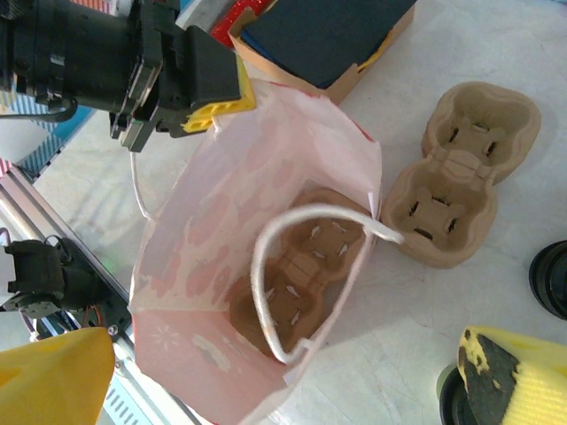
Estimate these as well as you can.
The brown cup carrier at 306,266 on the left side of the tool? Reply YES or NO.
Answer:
NO
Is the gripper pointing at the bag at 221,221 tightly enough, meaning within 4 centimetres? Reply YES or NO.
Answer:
NO
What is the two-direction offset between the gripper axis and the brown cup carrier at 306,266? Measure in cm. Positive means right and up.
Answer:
(3.1, -18.1)
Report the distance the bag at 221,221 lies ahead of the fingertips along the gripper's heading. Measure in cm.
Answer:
22.4
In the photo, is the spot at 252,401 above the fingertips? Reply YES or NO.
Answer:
NO
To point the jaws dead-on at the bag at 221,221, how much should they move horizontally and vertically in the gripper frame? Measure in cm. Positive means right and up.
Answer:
(-5.7, -8.0)
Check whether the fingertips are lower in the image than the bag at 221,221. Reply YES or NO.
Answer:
YES
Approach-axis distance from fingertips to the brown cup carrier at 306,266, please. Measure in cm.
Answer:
29.8
